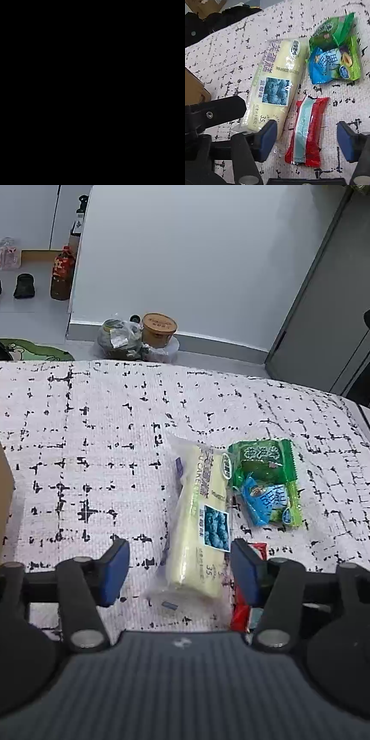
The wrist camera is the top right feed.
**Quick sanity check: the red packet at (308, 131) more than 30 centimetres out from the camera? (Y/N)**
N.

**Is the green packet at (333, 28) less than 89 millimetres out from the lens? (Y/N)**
N.

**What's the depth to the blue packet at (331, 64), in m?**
The blue packet at (331, 64) sits about 0.186 metres away.

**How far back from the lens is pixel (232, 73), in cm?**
30.7 centimetres.

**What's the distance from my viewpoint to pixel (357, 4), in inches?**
About 8.8 inches.

